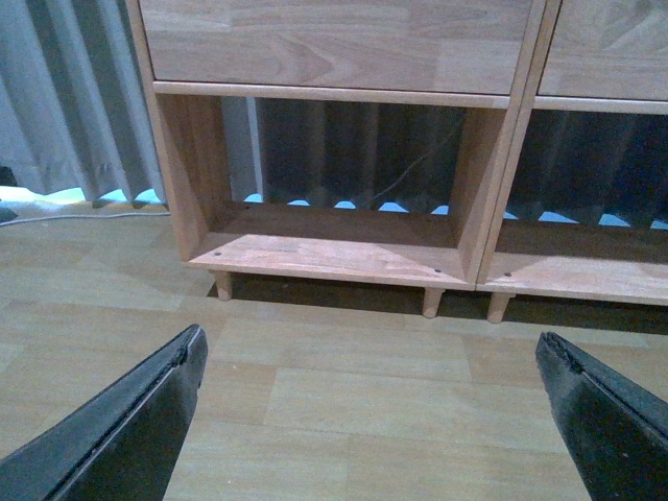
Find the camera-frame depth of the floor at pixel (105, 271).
0.961m
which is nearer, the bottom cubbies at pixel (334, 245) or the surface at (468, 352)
the surface at (468, 352)
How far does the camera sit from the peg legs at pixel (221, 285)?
0.904m
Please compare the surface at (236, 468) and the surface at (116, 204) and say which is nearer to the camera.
the surface at (236, 468)
